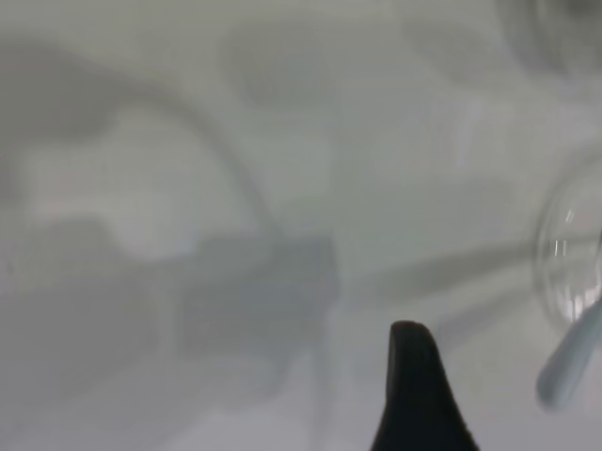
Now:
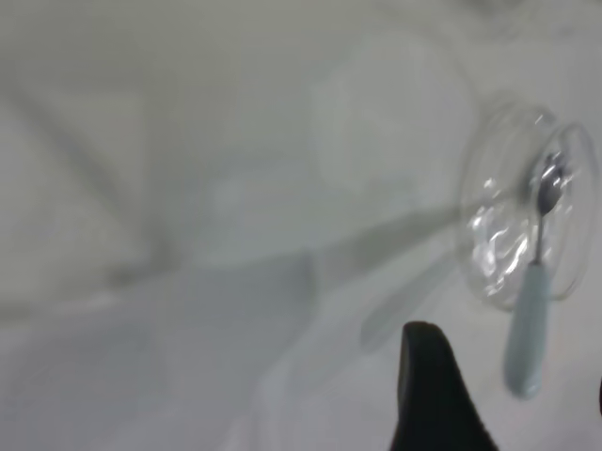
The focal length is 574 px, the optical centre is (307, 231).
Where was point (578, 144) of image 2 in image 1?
out of view
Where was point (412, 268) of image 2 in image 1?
[484, 297]
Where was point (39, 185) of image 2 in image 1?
[171, 213]
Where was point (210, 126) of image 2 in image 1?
[296, 172]
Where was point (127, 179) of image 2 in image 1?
[231, 211]
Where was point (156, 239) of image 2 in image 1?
[250, 255]
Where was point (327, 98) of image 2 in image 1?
[401, 149]
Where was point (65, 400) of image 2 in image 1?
[178, 364]
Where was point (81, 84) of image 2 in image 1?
[203, 144]
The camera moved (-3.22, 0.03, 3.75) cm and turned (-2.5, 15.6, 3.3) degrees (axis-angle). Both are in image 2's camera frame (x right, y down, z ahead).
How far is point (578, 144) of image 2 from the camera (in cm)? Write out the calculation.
Match in image 1: out of view, so can't triangulate
Depth ≈ 31.0 cm
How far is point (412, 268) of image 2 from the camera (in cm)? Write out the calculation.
Match in image 1: (484, 297)
Lens distortion: small
Corrected for the turn = (484, 297) rotated by (2.5, -15.6, -3.3) degrees = (325, 264)
Parallax in x = 325 - 412 = -87 px
Pixels from centre = 325 - 307 = 18 px
Depth = (focal length * move right - pixels from centre * move ahead) / parallax = (574 * (-3.22) - 18 * 3.75) / (-87) = (-1848.28 - 67.5) / (-87) = -1915.78 / (-87) = 22.0 cm
